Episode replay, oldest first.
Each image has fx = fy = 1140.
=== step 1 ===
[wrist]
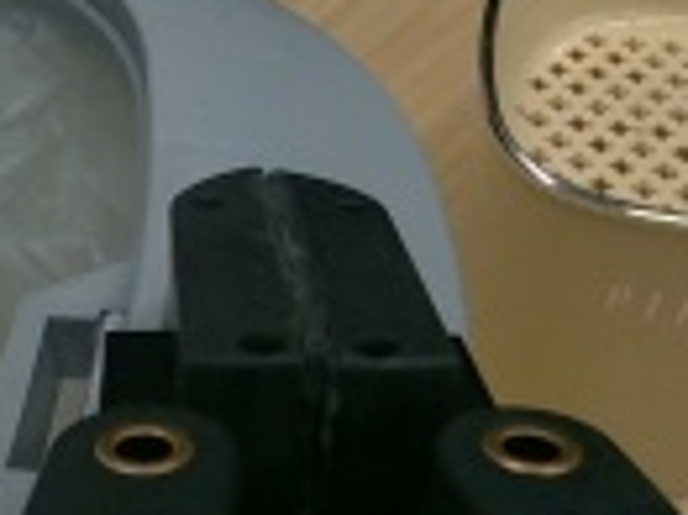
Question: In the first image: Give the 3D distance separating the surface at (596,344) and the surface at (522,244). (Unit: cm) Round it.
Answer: About 4 cm.

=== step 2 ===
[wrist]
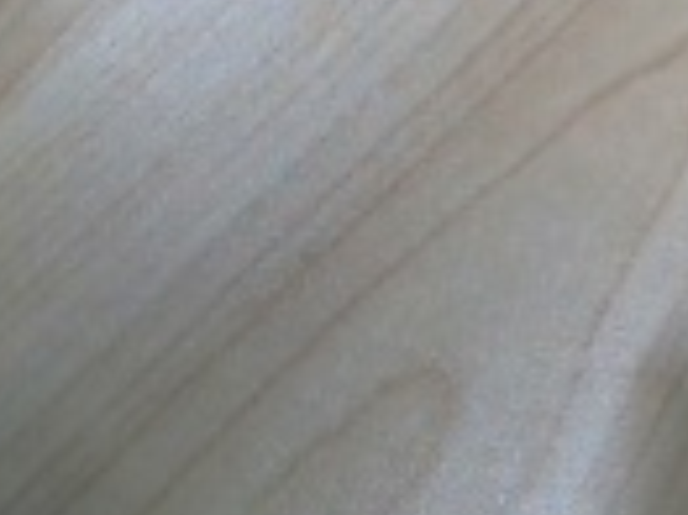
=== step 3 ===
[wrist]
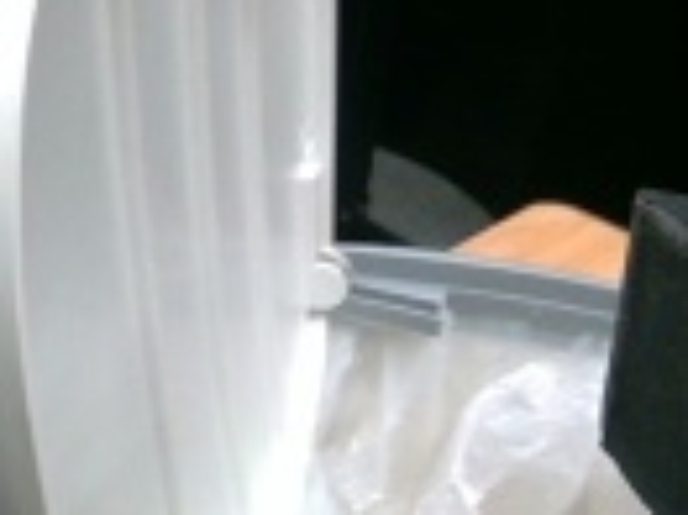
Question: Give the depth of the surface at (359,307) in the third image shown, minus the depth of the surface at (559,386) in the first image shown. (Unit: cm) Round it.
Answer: -10 cm.

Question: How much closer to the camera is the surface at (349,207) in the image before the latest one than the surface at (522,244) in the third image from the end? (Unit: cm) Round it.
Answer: 24 cm.

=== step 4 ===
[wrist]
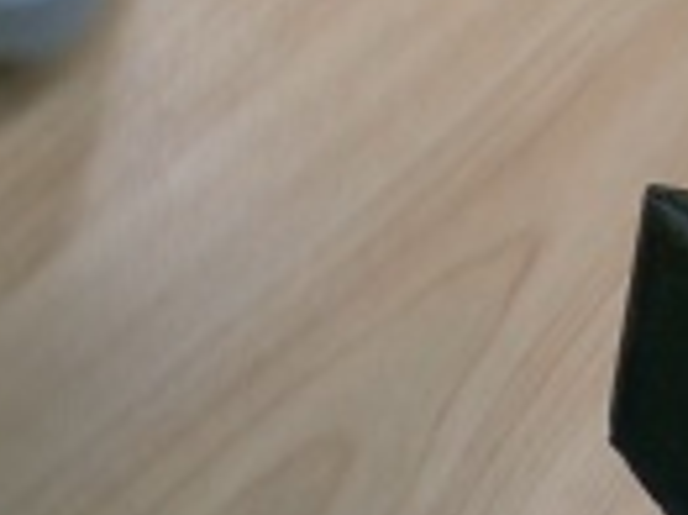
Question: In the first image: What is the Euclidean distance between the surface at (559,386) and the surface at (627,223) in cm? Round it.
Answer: About 8 cm.

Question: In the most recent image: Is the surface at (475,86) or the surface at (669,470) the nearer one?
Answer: The surface at (669,470).

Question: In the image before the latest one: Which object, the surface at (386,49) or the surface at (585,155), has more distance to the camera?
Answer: The surface at (386,49).

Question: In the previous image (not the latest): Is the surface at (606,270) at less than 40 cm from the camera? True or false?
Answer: False.

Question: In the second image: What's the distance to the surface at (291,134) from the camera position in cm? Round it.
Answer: About 11 cm.

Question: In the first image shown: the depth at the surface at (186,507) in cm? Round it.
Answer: About 7 cm.

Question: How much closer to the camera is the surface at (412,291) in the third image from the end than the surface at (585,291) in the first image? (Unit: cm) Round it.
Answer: 24 cm.

